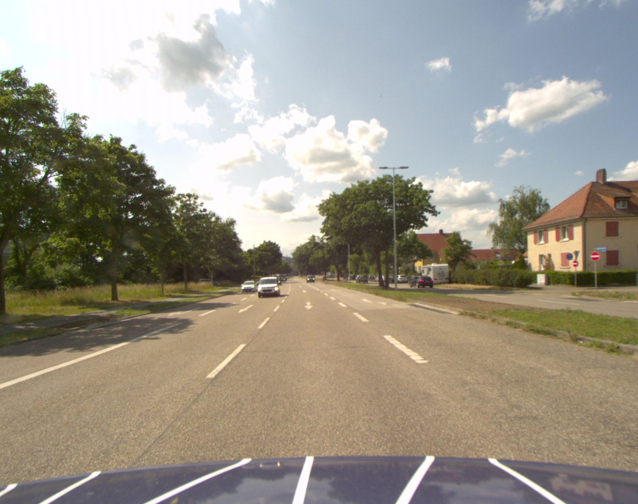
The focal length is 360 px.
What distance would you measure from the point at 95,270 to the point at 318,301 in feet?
117

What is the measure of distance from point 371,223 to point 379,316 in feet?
62.0

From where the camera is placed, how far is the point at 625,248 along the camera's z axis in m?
34.1

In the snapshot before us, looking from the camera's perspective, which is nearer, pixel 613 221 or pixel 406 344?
pixel 406 344

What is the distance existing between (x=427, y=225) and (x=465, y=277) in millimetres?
13972

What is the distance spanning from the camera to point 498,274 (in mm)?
34122

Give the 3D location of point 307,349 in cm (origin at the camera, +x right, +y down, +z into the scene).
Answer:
(-29, 231, 826)

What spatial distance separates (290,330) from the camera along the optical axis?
11282 mm

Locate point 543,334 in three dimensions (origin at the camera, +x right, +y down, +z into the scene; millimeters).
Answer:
(5076, 1877, 8077)

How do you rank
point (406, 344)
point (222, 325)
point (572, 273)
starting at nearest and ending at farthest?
1. point (406, 344)
2. point (222, 325)
3. point (572, 273)

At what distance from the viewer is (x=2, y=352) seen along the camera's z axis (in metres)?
9.50

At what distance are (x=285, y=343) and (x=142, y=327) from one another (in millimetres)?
7836

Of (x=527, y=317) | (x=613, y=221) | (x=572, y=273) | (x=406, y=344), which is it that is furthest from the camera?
(x=613, y=221)

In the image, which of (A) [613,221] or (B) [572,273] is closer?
(B) [572,273]

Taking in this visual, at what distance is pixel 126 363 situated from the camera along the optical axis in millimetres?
7612

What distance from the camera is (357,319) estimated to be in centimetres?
1327

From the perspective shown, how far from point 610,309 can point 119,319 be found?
21569mm

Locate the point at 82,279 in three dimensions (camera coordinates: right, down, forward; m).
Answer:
(-27.18, 3.23, 40.03)

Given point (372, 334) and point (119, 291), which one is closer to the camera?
point (372, 334)

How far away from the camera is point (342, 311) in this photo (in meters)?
16.4

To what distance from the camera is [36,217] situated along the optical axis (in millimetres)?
17644

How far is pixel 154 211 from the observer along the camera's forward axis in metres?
25.9

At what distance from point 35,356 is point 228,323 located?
6.42 meters
